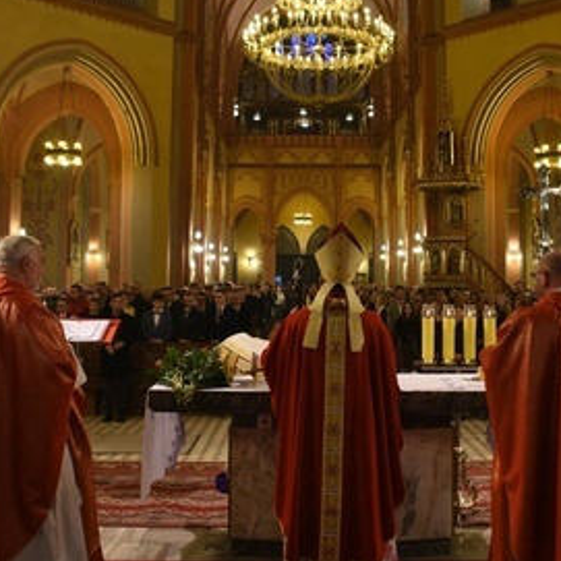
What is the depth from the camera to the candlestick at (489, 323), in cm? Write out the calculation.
Opposite edges: (489, 304), (489, 346)
Physical span across the view ≈ 27.6 cm
Apparent span = 346 − 304 = 42 px
Focal length ≈ 780 px
Distance from the camera = focal length × physical span / apparent span = 780 × 27.6 / 42 = 512.6 cm
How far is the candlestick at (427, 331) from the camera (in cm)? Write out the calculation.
Opposite edges: (428, 303), (427, 366)
Physical span across the view ≈ 41.5 cm
Apparent span = √((428 − 427)² + (366 − 303)²) = 63 px
Distance from the camera = focal length × physical span / apparent span = 780 × 41.5 / 63 = 513.8 cm
